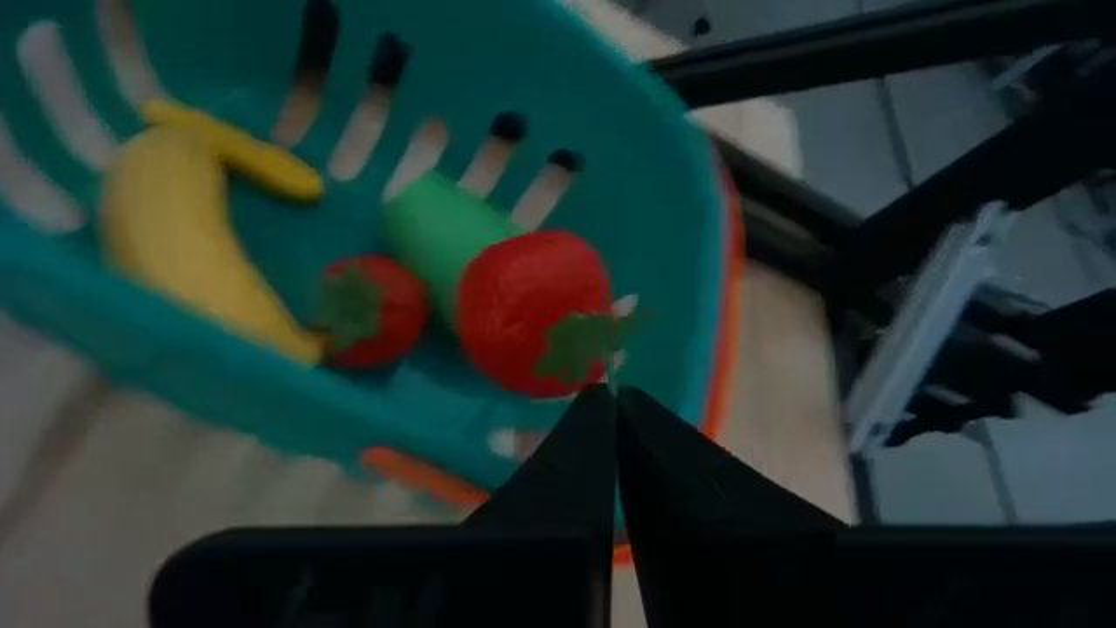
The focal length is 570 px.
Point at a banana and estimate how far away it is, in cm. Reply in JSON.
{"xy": [168, 236], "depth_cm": 17.2}
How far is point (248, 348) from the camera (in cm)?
11.8
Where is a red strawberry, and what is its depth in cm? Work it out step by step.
Position in the image: (374, 304)
Edges: (374, 257), (374, 365)
Size in pixels = 365 - 257 = 108 px
Real size: about 3.7 cm
Depth = focal length * real size / size in pixels = 570 * 3.7 / 108 = 19.5 cm
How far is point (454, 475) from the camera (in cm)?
13.1
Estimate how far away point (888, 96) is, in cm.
327.5
